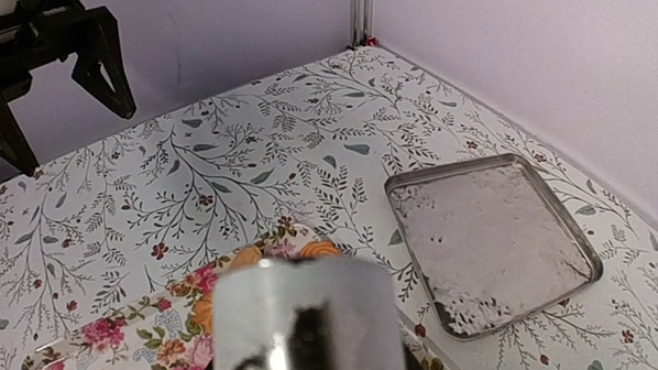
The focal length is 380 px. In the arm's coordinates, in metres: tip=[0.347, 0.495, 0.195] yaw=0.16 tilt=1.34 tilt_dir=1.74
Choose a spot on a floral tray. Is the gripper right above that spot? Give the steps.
Floral tray: pixel (147, 351)
Spot straight below the gripper: (312, 341)
Offset right in the image ≈ -0.135 m
Offset up in the image ≈ 0.058 m, ignoring height (the point only appears below the landing spot because of the viewpoint)
Image right, in the arm's axes = (cos(yaw), sin(yaw)) = (cos(0.16), sin(0.16)) = (0.987, 0.159)
Image up, in the arm's axes = (-sin(yaw), cos(yaw)) = (-0.159, 0.987)
Move = offset right × image right + offset up × image up = -0.135 × (0.987, 0.159) + 0.058 × (-0.159, 0.987) = (-0.142, 0.036) m
New position = tip + move = (0.347, 0.495) + (-0.142, 0.036) = (0.205, 0.531) m
Length of the move = √((-0.142)² + 0.036²) = 0.146 m
Lined up (within 0.02 m)? 0.146 ≥ 0.02, so no
